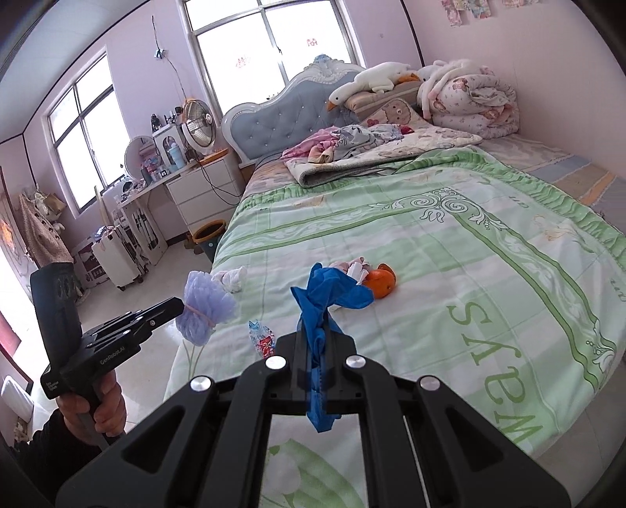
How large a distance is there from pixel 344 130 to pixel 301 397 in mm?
1236

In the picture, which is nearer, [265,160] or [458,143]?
[458,143]

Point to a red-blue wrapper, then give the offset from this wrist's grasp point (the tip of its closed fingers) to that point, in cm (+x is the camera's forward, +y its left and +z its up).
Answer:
(261, 338), offset (19.6, 7.8, -8.5)

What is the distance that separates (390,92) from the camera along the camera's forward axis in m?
1.38

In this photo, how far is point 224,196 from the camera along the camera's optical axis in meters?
1.85

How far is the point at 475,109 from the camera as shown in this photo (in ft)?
3.10

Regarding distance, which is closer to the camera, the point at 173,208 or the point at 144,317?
the point at 144,317

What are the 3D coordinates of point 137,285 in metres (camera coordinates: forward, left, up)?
(1.922, 1.777, -0.317)

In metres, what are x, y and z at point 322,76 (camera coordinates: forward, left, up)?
(1.689, -0.073, 1.557)

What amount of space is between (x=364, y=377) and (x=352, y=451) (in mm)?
195

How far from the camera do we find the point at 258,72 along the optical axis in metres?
1.77

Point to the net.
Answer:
[204, 308]

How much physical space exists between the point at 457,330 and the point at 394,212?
0.35m

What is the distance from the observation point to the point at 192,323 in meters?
0.21

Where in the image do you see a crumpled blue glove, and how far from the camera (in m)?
(333, 293), 0.122 m

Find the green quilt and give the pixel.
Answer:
(449,273)

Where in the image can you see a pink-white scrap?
(352, 268)

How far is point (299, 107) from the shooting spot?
1.78m

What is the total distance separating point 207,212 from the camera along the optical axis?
189.1cm

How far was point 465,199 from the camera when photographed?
523mm

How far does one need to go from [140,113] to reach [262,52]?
1.34 m

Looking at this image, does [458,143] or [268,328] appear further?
[458,143]
